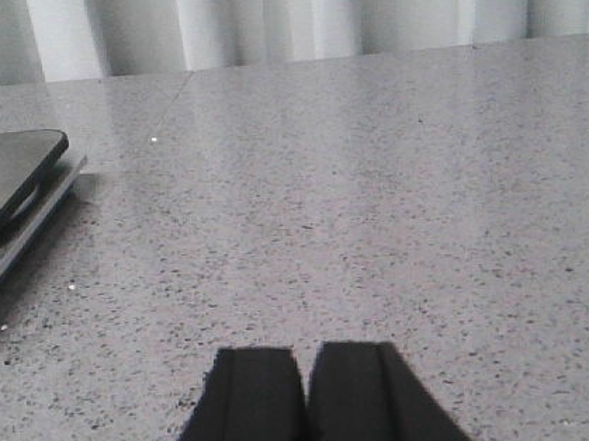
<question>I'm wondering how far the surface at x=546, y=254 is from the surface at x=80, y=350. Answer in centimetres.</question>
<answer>around 20.7 cm</answer>
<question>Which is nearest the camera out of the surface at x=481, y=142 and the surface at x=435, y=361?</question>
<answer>the surface at x=435, y=361</answer>
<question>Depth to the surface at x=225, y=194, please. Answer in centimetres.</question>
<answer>around 41.0 cm</answer>
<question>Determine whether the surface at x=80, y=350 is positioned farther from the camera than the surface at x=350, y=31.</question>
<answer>no</answer>
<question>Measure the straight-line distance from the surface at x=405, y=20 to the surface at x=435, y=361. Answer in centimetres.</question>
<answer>around 50.6 cm</answer>
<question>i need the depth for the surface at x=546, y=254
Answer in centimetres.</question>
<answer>around 31.6 cm</answer>
